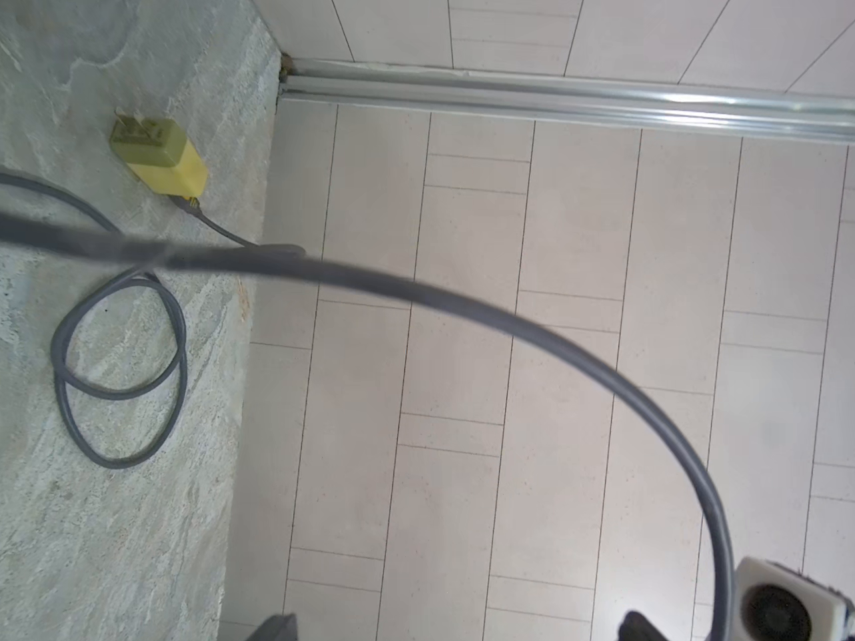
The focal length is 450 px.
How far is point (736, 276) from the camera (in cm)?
53.6
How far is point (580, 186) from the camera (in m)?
0.544
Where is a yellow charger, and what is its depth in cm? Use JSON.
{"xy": [150, 144], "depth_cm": 28.6}
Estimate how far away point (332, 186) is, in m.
0.555
